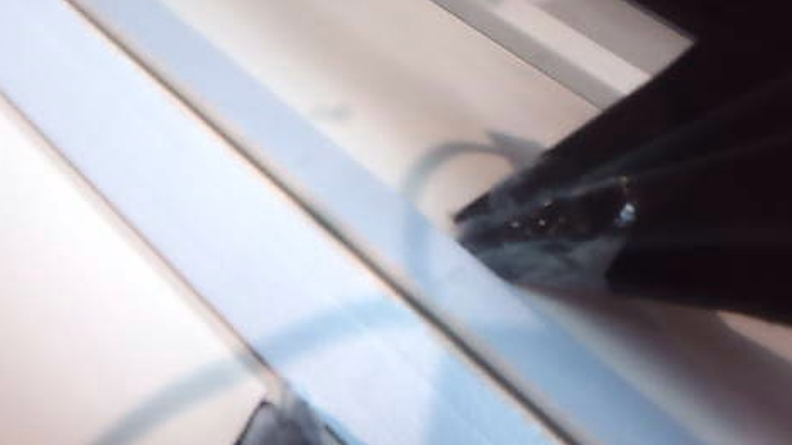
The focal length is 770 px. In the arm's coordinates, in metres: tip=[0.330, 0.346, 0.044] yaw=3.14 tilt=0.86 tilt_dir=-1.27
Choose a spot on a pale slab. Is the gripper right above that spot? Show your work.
Pale slab: at (139, 154)
Where the gripper would land: (294, 413)
Error right in the picture ≈ -0.027 m
Error up in the picture ≈ 0.036 m
Picture right, in the arm's axes = (cos(yaw), sin(yaw)) = (cos(3.14), sin(3.14)) = (-1.000, 0.002)
Picture up, in the arm's axes = (-sin(yaw), cos(yaw)) = (-0.002, -1.000)
Move = error right × picture right + error up × picture up = -0.027 × (-1.000, 0.002) + 0.036 × (-0.002, -1.000) = (0.027, -0.036) m
New position = tip + move = (0.330, 0.346) + (0.027, -0.036) = (0.357, 0.310) m
Length of the move = √(0.027² + (-0.036)²) = 0.045 m
Lined up (within 0.02 m)? 0.045 ≥ 0.02, so no
